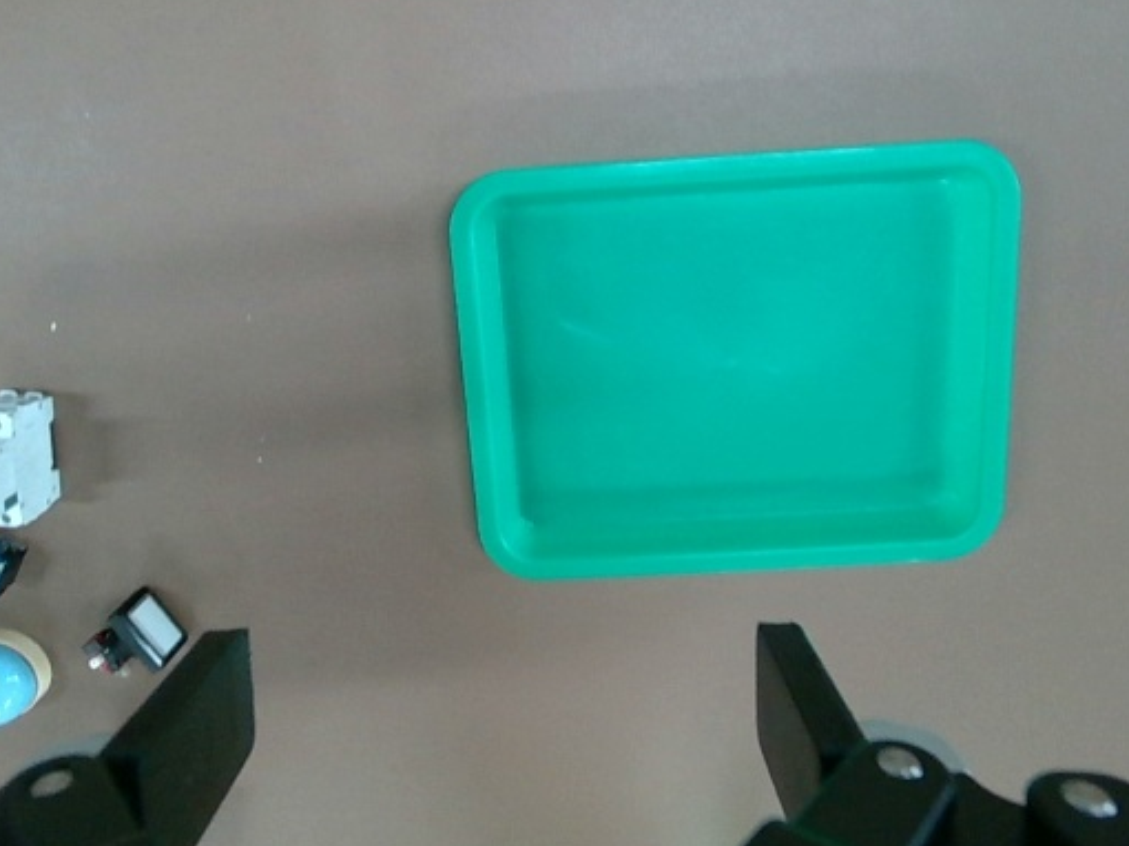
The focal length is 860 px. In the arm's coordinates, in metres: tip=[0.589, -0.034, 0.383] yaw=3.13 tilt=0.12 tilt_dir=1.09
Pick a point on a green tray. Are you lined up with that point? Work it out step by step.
Green tray: at (740, 359)
Spot straight below the gripper: (570, 288)
Error right in the image ≈ 0.108 m
Error up in the image ≈ -0.046 m
Image right, in the arm's axes = (cos(yaw), sin(yaw)) = (cos(3.13), sin(3.13)) = (-1.000, 0.012)
Image up, in the arm's axes = (-sin(yaw), cos(yaw)) = (-0.012, -1.000)
Move = error right * image right + error up * image up = 0.108 * (-1.000, 0.012) + (-0.046) * (-0.012, -1.000) = (-0.107, 0.047) m
Target = tip + move = (0.589, -0.034) + (-0.107, 0.047) = (0.482, 0.013) m
Length of the move = sqrt((-0.107)^2 + 0.047^2) = 0.117 m
Lined up (within 0.02 m)? 0.117 >= 0.02, so no
